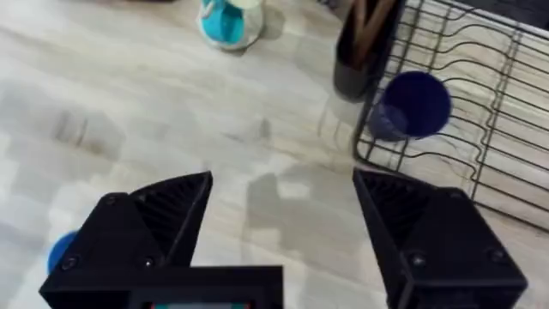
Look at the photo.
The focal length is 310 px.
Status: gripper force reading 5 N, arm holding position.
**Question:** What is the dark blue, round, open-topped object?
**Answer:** It is a cup.

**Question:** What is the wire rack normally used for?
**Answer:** It is normally used for holding dishes while they drain and dry.

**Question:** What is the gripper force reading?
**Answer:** 5 N

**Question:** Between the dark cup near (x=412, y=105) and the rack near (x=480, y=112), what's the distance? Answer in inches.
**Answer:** Somewhere around 5.2 inches.

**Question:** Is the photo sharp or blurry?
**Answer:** Somewhat blurry

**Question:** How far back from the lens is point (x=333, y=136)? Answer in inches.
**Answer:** It's roughly 18.4 inches from the lens.

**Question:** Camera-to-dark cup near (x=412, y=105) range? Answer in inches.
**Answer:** Maybe 16.5 inches.

